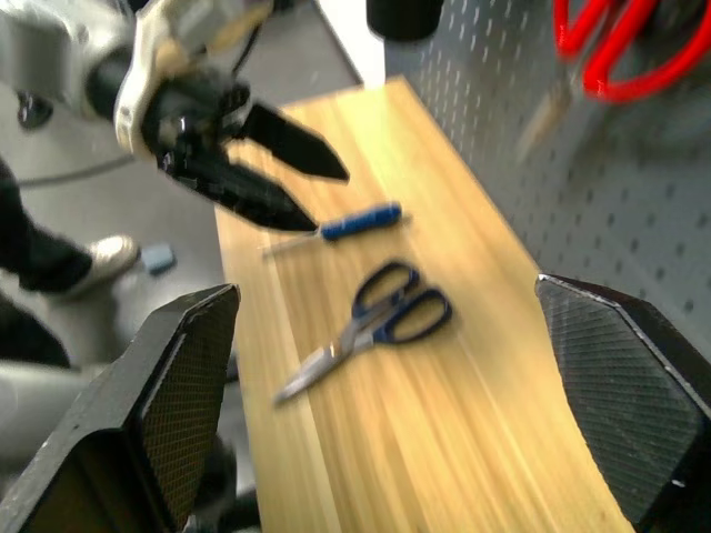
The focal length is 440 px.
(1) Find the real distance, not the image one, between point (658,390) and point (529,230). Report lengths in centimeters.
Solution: 36.9 cm
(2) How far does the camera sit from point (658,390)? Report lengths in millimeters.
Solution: 64 mm
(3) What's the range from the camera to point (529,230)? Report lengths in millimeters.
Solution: 408 mm
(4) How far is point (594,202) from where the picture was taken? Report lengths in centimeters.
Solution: 30.8 cm
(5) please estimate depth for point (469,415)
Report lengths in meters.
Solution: 0.331 m
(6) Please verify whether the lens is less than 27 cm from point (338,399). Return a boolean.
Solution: False
